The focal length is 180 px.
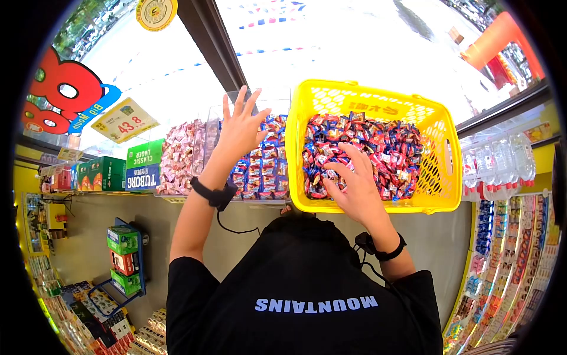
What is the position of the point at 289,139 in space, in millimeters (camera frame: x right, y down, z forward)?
(-1, -92, 362)

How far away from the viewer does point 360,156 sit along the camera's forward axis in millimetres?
324

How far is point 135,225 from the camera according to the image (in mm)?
1668

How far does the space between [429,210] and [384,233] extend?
0.152 metres

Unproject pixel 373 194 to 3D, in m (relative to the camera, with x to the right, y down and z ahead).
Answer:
(0.147, 0.018, 0.299)

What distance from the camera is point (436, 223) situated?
1367 mm

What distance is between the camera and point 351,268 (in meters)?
0.294

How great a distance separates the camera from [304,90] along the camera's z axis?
38.9 centimetres

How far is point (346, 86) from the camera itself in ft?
1.236

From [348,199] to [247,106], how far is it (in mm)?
286

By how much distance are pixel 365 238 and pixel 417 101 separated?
1.267 ft

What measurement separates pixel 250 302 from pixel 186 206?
0.223 m

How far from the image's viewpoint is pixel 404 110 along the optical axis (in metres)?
0.429

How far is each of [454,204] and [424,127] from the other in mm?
276

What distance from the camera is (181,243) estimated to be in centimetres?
30.2

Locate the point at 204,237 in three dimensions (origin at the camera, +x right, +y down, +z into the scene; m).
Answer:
(-0.187, 0.114, 0.350)

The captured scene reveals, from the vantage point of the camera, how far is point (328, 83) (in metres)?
0.380
